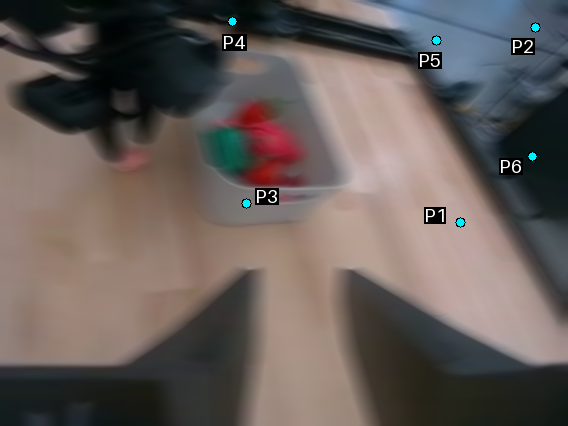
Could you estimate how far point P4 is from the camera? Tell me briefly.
The camera is separated from point P4 by 0.57 m.

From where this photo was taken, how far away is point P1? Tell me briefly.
From the lens, point P1 is about 0.59 m away.

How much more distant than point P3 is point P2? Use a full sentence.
The additional distance from the camera to point P2, beyond point P3, is 3.65 m.

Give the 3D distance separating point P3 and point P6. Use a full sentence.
In the real scene, point P3 and point P6 are separated by 2.45 m, point to point.

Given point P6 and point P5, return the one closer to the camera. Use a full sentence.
From the camera's viewpoint, the closer of point P6 and point P5 is point P6.

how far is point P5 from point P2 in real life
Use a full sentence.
The actual distance between point P2 and point P5 is close to 1.75 m.

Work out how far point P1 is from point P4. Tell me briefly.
Point P1 and point P4 are 0.46 m apart.

